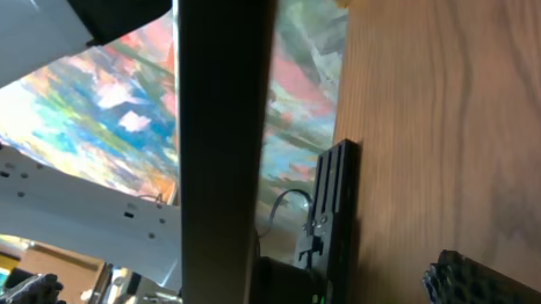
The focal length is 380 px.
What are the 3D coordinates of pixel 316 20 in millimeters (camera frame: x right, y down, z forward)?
(95, -279, 815)

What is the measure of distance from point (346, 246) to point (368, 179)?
8.1 centimetres

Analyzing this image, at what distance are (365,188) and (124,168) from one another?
1386 mm

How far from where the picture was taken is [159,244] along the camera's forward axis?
308 mm

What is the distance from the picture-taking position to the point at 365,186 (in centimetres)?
44.2

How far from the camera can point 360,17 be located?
0.645m

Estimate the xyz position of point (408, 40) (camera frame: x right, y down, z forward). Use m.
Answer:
(0.170, -0.140, 0.491)

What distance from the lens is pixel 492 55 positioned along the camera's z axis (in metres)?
0.358

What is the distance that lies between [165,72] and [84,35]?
0.896 meters

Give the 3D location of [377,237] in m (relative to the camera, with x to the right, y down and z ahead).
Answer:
(0.106, 0.085, 0.388)

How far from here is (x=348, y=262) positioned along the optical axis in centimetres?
40.8

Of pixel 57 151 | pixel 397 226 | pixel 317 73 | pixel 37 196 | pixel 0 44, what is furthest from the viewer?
pixel 57 151

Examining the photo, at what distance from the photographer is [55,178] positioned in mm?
297

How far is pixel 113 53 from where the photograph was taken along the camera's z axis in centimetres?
102.8

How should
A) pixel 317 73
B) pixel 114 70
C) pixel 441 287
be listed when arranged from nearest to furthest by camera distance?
pixel 441 287, pixel 317 73, pixel 114 70

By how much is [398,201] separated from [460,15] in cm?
21.0

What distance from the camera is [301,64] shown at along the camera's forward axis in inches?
36.52

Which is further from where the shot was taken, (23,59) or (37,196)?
(37,196)

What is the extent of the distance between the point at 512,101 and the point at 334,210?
7.93 inches

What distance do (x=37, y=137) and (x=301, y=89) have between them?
124.5cm

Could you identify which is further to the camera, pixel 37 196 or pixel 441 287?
pixel 37 196

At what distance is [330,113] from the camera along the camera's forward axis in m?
1.057

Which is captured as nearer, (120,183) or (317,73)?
(317,73)
